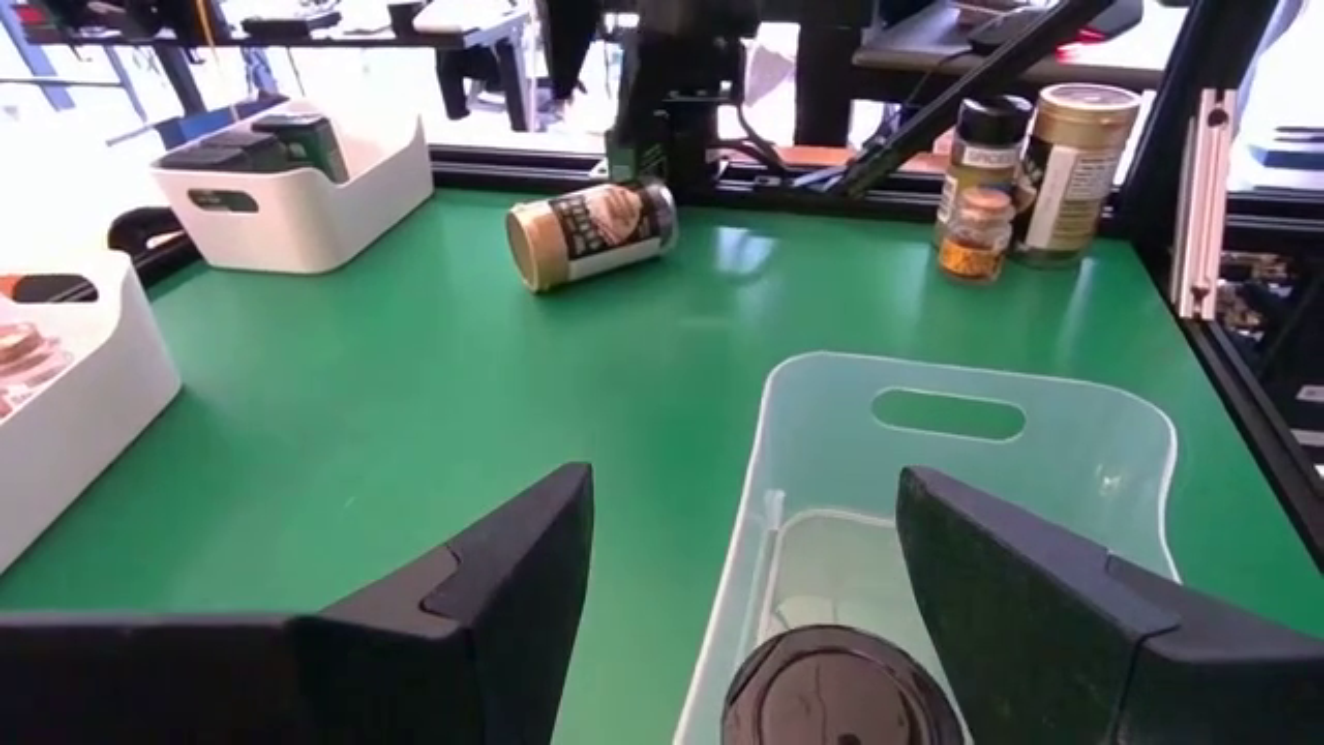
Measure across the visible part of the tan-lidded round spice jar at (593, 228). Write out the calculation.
Actual span ≈ 5.6 cm
Edges: (582, 191), (606, 271)
Span in the image = √((606 − 582)² + (271 − 191)²) = 84 px
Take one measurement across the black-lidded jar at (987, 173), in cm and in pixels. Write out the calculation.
Actual span ≈ 4.1 cm
Edges: (951, 165), (1014, 179)
Span in the image = √((1014 − 951)² + (179 − 165)²) = 65 px
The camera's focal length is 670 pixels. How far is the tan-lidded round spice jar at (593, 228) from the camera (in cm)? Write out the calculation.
Depth = focal length × actual span ÷ span in the image = 670 × 5.6 ÷ 84 = 44.7 cm
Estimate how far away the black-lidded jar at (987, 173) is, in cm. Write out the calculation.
Depth = focal length × actual span ÷ span in the image = 670 × 4.1 ÷ 65 = 42.3 cm
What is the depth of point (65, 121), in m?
3.429
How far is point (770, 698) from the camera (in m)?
0.126
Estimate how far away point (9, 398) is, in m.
0.339
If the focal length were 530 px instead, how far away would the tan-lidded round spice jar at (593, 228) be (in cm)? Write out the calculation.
Depth = focal length × actual span ÷ span in the image = 530 × 5.6 ÷ 84 = 35.3 cm
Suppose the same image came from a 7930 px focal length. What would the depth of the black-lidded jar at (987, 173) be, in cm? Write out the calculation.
Depth = focal length × actual span ÷ span in the image = 7930 × 4.1 ÷ 65 = 500.2 cm
